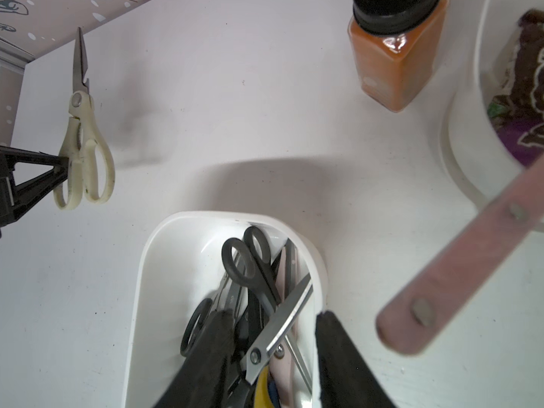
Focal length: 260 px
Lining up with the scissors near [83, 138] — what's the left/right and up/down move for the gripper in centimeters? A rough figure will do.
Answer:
19 centimetres left, then 1 centimetre up
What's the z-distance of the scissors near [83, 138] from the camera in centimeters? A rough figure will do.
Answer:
26 centimetres
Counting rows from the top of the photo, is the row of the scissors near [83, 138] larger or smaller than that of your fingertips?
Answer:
smaller
